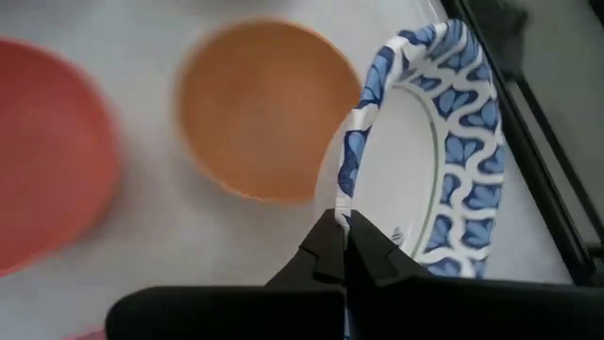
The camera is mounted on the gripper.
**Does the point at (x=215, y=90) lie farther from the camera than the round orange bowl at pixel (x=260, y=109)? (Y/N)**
N

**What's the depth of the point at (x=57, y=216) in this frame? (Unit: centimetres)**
Somewhere near 25.7 centimetres.

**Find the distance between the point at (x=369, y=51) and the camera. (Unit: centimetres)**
About 41.7 centimetres from the camera.

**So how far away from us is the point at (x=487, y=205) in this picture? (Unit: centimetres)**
Close to 17.9 centimetres.

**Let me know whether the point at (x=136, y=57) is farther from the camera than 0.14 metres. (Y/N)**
Y

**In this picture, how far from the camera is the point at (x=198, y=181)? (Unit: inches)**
Estimated at 12.2 inches.

